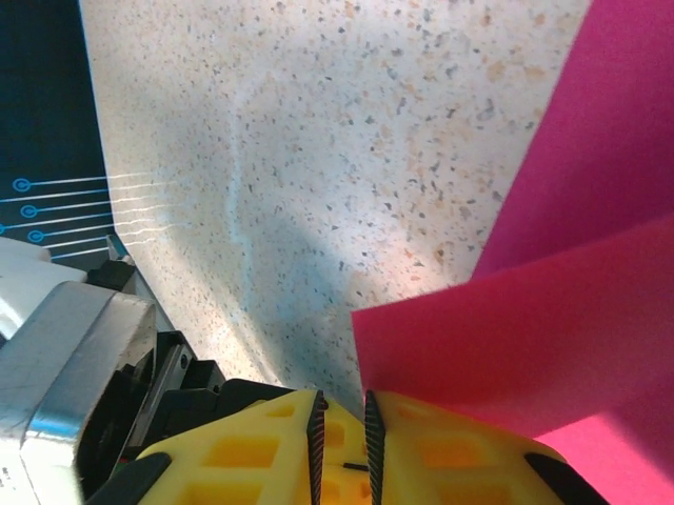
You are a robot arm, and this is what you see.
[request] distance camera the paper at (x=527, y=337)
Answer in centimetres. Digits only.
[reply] 8.3
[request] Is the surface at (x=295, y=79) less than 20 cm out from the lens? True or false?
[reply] true
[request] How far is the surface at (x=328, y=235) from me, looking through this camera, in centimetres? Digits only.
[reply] 15.7
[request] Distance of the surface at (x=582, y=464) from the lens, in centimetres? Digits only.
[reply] 8.9
